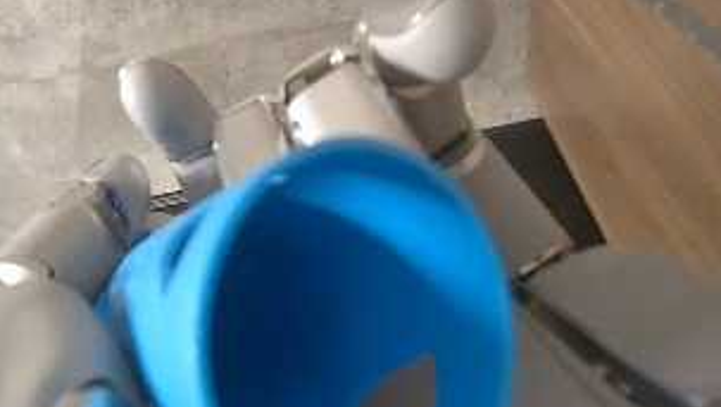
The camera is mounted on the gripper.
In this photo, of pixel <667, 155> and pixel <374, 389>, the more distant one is pixel <667, 155>.
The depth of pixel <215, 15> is 33.1 inches.
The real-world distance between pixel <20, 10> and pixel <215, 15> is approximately 13.5 inches.
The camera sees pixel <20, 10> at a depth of 32.3 inches.
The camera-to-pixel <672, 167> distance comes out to 19.0 inches.
